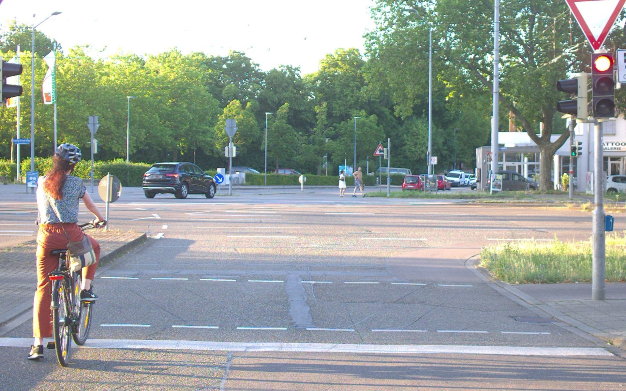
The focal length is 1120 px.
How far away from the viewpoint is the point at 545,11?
6670cm

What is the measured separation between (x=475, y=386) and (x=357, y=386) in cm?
92

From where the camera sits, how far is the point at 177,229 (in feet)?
88.7

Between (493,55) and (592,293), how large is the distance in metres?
61.1

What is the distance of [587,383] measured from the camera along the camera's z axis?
870 cm

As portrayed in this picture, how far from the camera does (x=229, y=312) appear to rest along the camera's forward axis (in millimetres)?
12662

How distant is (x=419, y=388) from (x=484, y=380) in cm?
67

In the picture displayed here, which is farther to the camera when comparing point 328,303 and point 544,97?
point 544,97

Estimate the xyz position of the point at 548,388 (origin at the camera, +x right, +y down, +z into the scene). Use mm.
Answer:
(1789, 1473, 8408)

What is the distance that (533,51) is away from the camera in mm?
73756

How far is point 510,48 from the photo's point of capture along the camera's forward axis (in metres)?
65.3

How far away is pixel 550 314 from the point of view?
44.2ft

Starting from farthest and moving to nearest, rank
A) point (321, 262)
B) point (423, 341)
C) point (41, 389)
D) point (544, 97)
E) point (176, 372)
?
point (544, 97) → point (321, 262) → point (423, 341) → point (176, 372) → point (41, 389)

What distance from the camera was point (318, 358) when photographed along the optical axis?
9506 millimetres

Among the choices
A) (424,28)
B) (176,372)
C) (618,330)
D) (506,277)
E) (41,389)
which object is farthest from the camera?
(424,28)

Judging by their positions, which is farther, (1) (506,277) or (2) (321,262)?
(2) (321,262)

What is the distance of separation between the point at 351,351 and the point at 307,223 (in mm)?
19563

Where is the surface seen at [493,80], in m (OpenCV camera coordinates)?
(11.46, -6.95, 70.21)

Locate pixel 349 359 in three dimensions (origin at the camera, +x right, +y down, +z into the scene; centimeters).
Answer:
(33, 143, 961)

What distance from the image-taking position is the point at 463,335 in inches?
447

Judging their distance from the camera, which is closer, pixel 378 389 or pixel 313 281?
pixel 378 389

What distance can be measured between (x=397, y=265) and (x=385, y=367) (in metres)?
9.91

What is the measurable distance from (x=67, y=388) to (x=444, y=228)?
20994 mm
